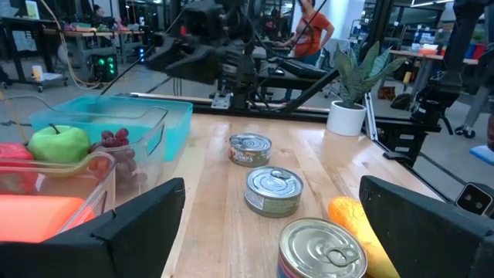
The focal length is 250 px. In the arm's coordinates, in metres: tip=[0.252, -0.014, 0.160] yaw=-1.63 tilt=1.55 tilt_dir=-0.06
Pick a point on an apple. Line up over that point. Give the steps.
Apple: at (59, 145)
Where the gripper would land: below the picture
Offset right in the picture ≈ -0.278 m
Offset up in the picture ≈ 0.233 m
Picture right, in the arm's axes = (cos(yaw), sin(yaw)) = (cos(-1.63), sin(-1.63)) = (-0.059, -0.998)
Picture up, in the arm's axes = (-sin(yaw), cos(yaw)) = (0.998, -0.059)
Move = offset right × picture right + offset up × picture up = -0.278 × (-0.059, -0.998) + 0.233 × (0.998, -0.059) = (0.249, 0.264) m
Target = tip + move = (0.252, -0.014) + (0.249, 0.264) = (0.501, 0.250) m
Length of the move = √(0.249² + 0.264²) = 0.363 m
Lined up already (within 0.02 m)? 0.363 ≥ 0.02, so no
